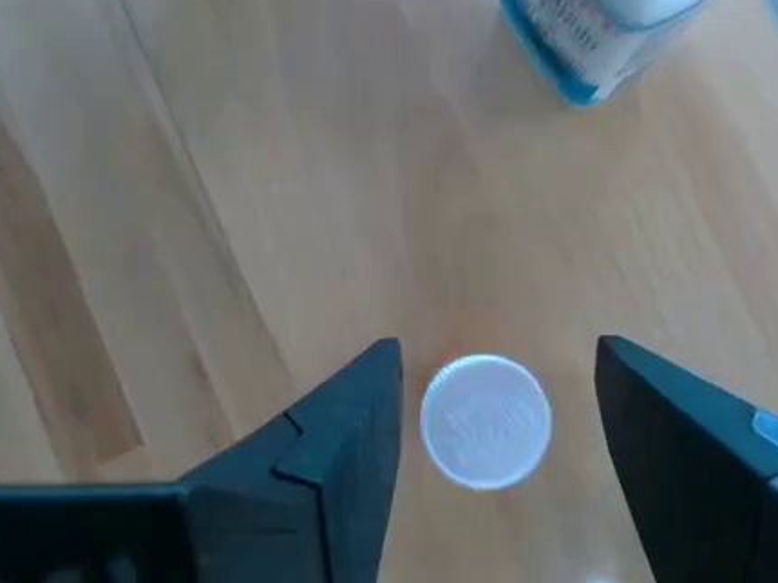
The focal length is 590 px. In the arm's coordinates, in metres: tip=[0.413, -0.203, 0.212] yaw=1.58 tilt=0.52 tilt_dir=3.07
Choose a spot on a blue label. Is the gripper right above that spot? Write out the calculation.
Blue label: at (614, 8)
Going straight down, the gripper lands at: (500, 360)
Offset right in the image ~ 0.029 m
Offset up in the image ~ 0.082 m
Image right, in the arm's axes = (cos(yaw), sin(yaw)) = (cos(1.58), sin(1.58)) = (-0.009, 1.000)
Image up, in the arm's axes = (-sin(yaw), cos(yaw)) = (-1.000, -0.009)
Move = offset right * image right + offset up * image up = 0.029 * (-0.009, 1.000) + 0.082 * (-1.000, -0.009) = (-0.082, 0.028) m
Goal = tip + move = (0.413, -0.203) + (-0.082, 0.028) = (0.331, -0.175) m
Distance to move = sqrt((-0.082)**2 + 0.028**2) = 0.087 m
Lined up (within 0.02 m)? 0.087 >= 0.02, so no
